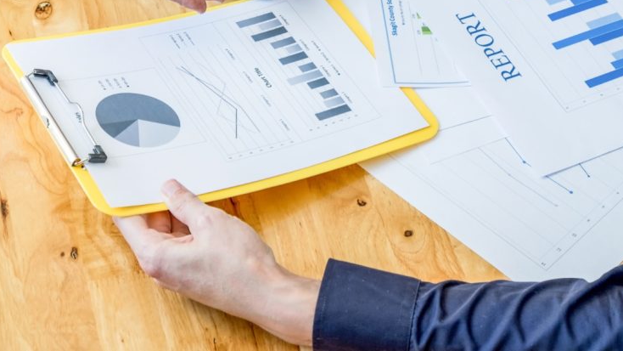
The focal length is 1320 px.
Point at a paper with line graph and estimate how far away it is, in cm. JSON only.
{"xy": [224, 95], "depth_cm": 100.2}
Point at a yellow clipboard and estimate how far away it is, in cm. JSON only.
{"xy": [260, 183], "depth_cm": 96.5}
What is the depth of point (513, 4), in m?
1.096
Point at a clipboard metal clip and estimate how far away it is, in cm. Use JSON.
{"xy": [79, 116], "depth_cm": 97.6}
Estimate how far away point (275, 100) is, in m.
1.005
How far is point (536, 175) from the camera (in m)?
1.001
